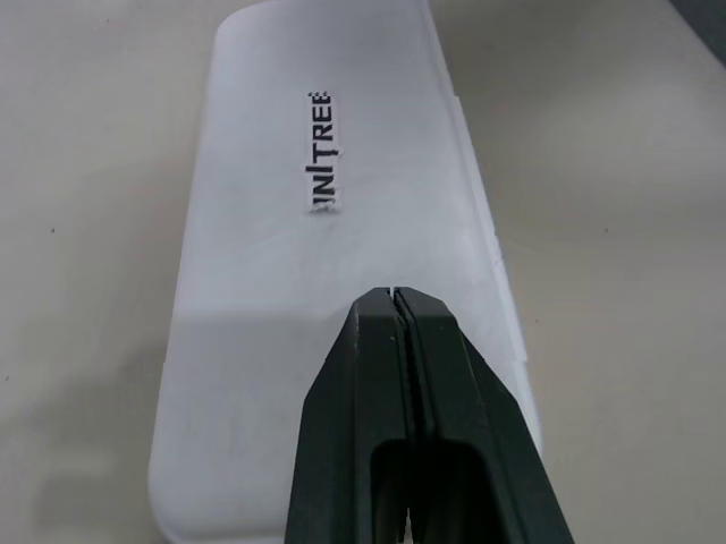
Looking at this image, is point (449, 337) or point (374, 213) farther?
point (374, 213)

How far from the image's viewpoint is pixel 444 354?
0.07m

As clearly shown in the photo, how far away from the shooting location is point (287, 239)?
0.367 ft

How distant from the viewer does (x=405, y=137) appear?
0.395 feet

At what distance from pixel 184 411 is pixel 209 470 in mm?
14

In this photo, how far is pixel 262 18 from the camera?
0.16 meters

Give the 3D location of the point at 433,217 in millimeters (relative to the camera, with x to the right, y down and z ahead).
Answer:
(17, -14, 110)

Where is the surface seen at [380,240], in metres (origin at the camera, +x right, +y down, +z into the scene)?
(0.004, -0.008, 0.108)

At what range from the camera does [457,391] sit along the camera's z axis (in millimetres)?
62

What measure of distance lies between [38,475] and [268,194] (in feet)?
0.32

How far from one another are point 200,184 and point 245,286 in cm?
3.5

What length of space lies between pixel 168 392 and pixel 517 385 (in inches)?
2.93

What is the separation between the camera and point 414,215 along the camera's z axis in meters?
0.11

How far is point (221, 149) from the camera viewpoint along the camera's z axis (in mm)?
126

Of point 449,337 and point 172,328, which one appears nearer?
point 449,337

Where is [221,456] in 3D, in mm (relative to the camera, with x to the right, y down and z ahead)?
(-29, 37, 91)

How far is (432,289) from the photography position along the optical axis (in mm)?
100

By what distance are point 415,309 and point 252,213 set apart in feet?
0.19

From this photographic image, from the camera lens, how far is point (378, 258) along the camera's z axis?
0.348ft

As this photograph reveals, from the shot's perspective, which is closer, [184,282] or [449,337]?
[449,337]

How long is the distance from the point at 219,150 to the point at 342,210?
42 millimetres
